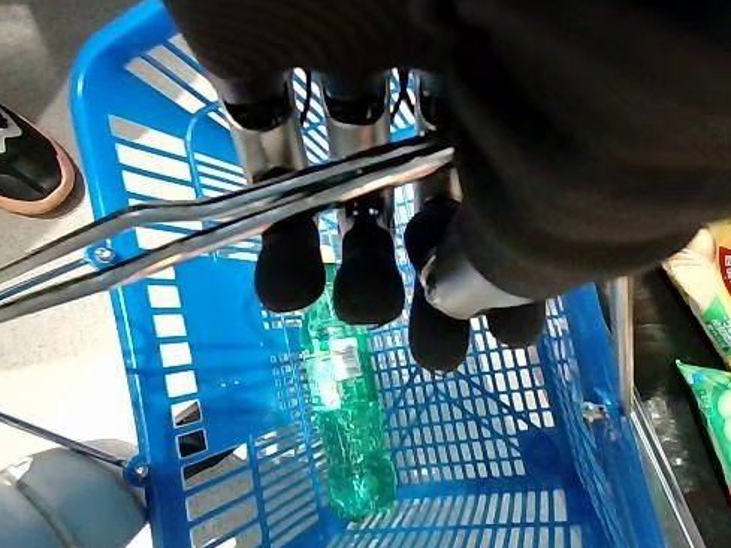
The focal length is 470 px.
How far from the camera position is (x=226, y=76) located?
0.293ft

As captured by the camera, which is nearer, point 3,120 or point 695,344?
point 695,344

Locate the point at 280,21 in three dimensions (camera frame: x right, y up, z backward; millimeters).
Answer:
(-12, 36, -72)

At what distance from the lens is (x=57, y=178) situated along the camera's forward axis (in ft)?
2.351

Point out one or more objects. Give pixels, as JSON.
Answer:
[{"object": "basket handle", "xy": [177, 238]}]

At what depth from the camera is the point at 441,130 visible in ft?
0.345

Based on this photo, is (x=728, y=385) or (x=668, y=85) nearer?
(x=668, y=85)

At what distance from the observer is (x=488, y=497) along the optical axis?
38.1 cm

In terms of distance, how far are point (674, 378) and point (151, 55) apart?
1.885 feet

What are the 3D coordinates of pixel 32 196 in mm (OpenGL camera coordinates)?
(-485, 110, -703)

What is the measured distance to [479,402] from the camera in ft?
1.407

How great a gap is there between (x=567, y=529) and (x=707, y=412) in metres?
0.260

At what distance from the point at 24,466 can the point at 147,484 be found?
0.062m

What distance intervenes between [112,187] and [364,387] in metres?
0.238

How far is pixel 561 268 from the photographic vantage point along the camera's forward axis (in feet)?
0.235

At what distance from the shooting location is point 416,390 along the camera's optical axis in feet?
1.442

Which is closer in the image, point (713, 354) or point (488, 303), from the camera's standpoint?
point (488, 303)

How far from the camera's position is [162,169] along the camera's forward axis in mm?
347
